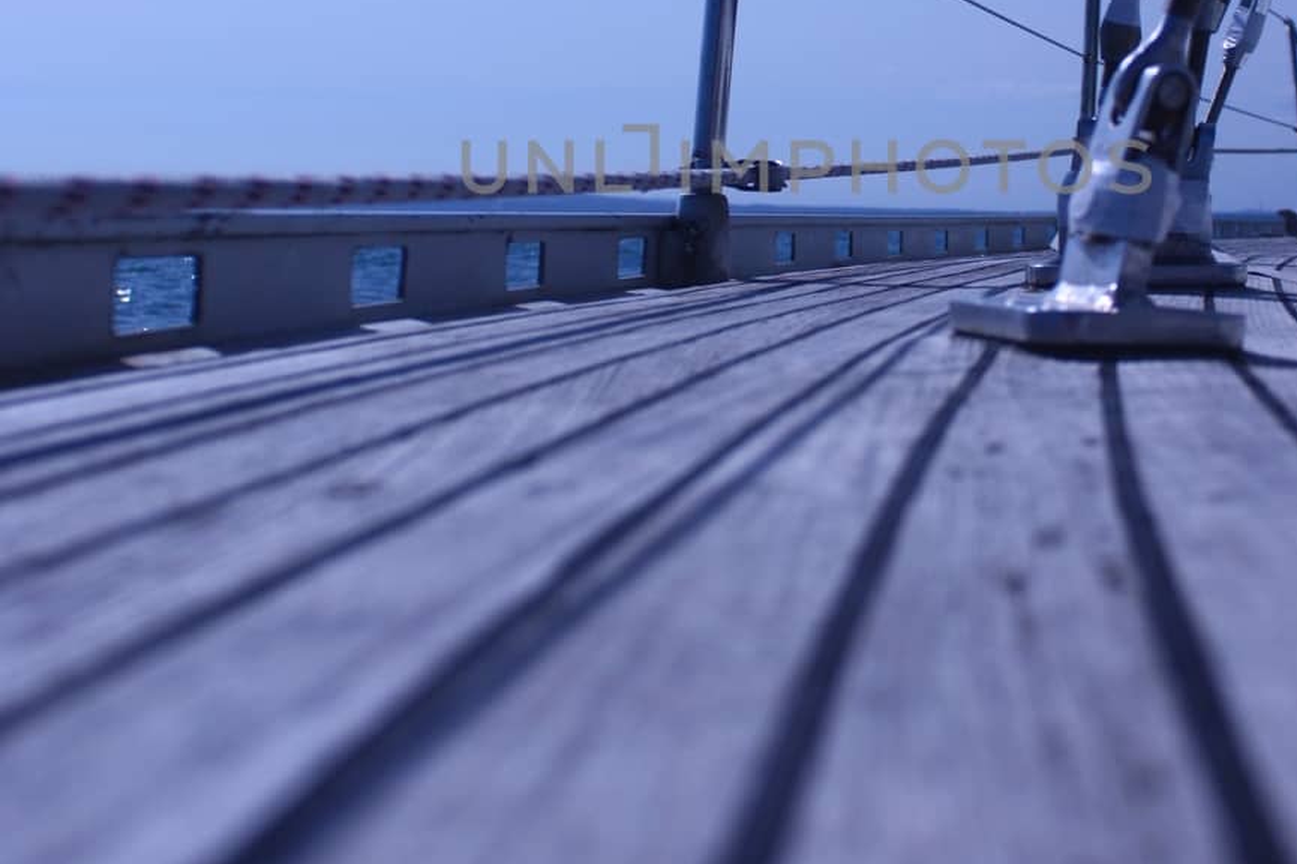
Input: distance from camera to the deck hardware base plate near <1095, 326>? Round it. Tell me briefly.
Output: About 87cm from the camera.
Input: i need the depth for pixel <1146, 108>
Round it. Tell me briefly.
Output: Approximately 85cm.
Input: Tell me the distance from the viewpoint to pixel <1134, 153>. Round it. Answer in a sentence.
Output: That's 86cm.
